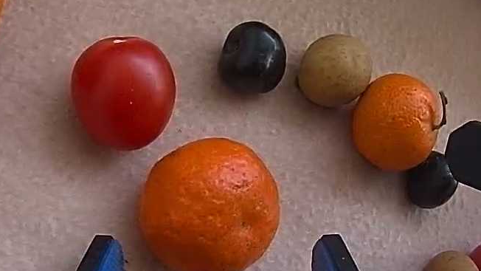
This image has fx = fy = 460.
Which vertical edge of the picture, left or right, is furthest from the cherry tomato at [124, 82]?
right
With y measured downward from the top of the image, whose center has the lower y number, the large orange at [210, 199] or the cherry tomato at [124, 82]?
the cherry tomato
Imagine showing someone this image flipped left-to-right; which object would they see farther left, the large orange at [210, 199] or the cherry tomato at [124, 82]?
the large orange
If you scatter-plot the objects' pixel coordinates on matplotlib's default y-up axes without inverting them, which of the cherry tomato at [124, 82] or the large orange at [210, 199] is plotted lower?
the cherry tomato
